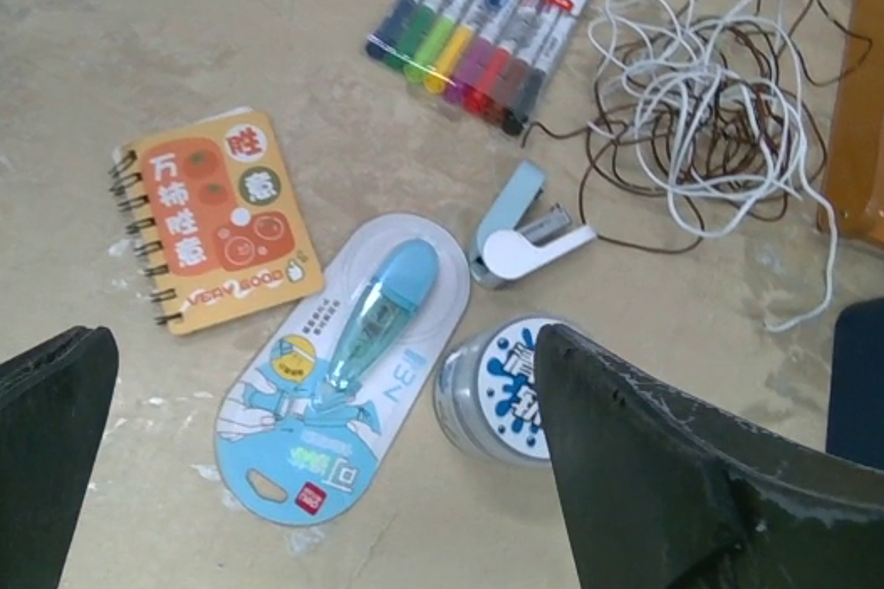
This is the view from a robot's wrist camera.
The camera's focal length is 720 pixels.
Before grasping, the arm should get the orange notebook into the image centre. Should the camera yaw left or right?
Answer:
left
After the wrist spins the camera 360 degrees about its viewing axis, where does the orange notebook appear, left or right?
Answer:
left
